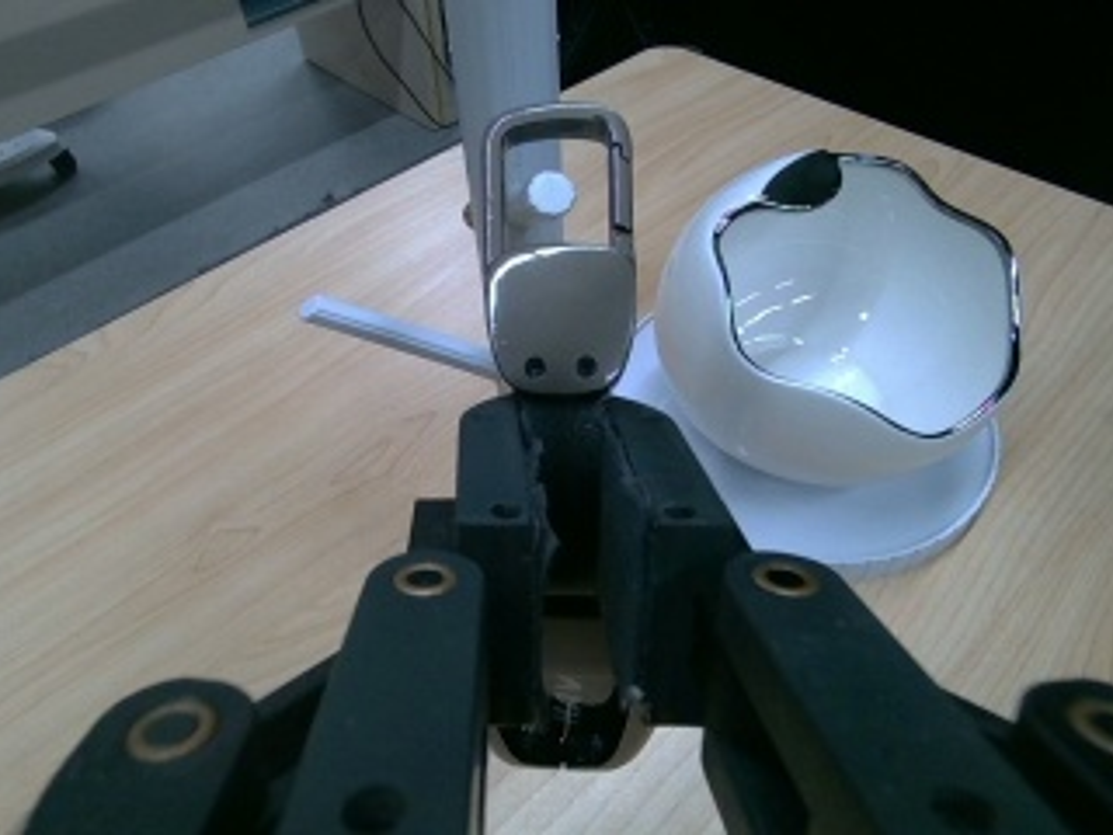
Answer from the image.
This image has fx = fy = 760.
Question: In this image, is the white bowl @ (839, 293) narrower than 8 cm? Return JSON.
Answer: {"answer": false}

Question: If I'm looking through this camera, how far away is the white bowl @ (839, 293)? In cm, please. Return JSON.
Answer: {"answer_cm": 33.4}

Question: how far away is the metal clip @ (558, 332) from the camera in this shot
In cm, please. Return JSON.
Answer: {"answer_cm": 11.1}

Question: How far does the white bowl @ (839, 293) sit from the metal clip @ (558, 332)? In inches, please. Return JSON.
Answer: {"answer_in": 10.7}

